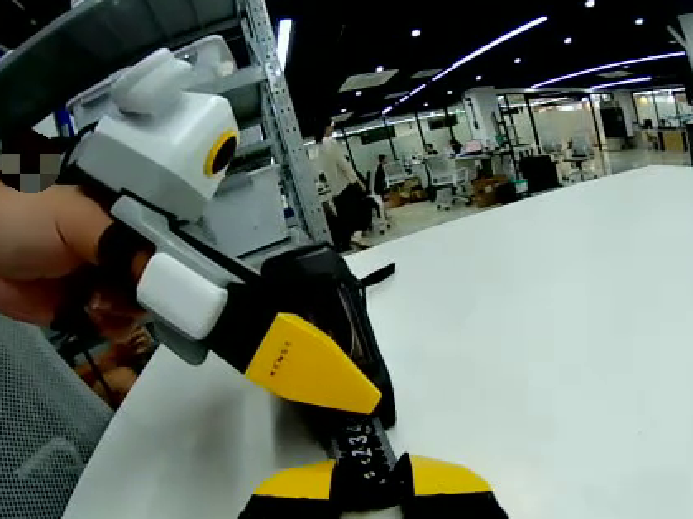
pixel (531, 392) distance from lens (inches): 5.4
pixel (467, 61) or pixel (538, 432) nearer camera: pixel (538, 432)
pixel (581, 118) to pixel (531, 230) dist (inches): 230.2
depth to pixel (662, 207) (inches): 12.7
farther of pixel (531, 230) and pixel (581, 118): pixel (581, 118)
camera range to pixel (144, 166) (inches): 5.3
